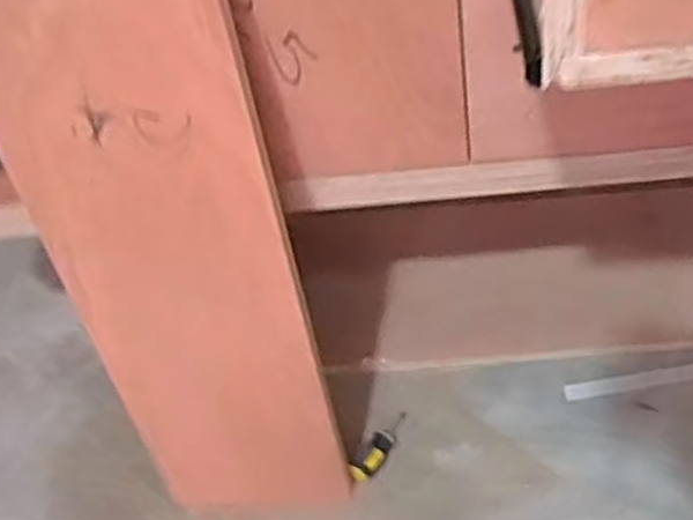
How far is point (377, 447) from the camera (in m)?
0.90
